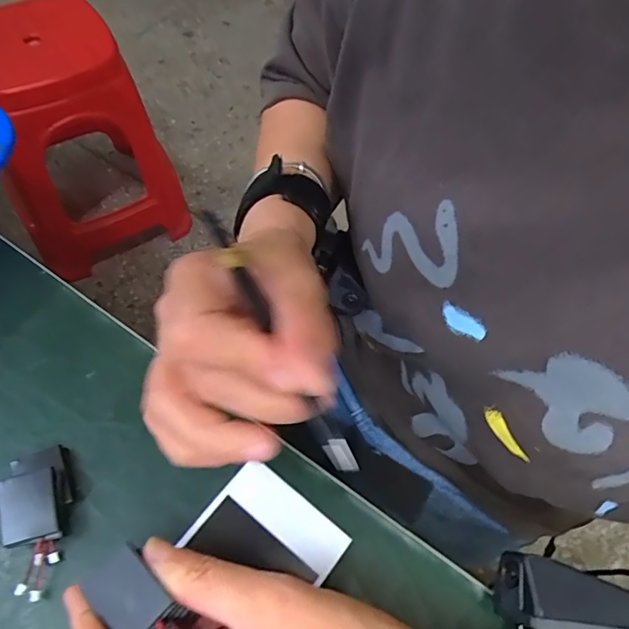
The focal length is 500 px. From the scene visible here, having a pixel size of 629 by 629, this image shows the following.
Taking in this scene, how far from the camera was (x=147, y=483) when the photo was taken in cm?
25.1

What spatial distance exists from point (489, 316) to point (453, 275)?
0.027 meters

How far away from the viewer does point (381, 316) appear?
0.302 m

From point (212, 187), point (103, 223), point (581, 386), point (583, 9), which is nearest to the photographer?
point (583, 9)

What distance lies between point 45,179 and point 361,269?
0.888 metres

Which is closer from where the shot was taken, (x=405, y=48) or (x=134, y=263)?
(x=405, y=48)

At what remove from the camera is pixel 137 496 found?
24.8 cm

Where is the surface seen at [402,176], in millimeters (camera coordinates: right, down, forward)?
(45, -71, 263)

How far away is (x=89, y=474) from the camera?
0.252 metres

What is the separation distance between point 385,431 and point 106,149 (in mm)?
1218

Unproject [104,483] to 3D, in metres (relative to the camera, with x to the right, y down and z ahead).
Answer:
(-0.109, 0.088, 0.251)

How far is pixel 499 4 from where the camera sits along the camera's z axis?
0.191 meters

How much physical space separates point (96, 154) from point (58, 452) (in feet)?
4.161

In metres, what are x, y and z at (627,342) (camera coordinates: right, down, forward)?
(0.122, 0.011, 0.198)

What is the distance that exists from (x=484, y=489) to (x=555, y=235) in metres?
0.260

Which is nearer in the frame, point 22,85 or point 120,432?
point 120,432

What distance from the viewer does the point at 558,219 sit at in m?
0.204

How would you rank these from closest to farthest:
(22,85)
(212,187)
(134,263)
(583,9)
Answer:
1. (583,9)
2. (22,85)
3. (134,263)
4. (212,187)

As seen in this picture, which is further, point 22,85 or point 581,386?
point 22,85

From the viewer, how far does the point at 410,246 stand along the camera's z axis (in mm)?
267

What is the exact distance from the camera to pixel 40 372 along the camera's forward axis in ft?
0.912

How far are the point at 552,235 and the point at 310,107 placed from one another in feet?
0.662

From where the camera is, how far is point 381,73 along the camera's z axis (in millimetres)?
253
